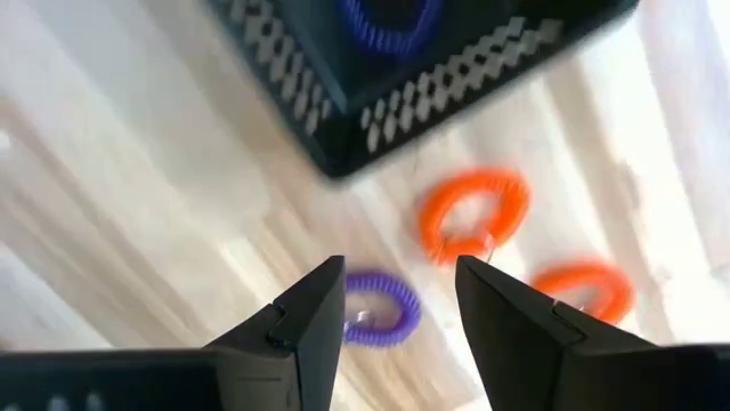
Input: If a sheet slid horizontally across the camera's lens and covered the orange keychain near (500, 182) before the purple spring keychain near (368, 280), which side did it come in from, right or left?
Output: right
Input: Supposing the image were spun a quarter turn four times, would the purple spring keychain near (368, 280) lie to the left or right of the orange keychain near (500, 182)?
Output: left
